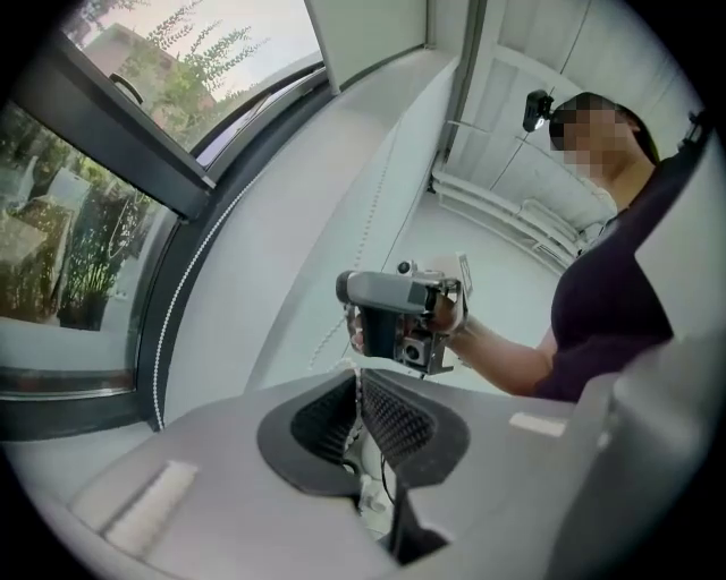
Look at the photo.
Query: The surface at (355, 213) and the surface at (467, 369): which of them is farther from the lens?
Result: The surface at (467, 369).
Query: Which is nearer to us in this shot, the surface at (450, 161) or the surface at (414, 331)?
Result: The surface at (414, 331).
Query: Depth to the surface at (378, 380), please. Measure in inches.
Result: ~3.5 inches.
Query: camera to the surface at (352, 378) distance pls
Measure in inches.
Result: ~3.8 inches.
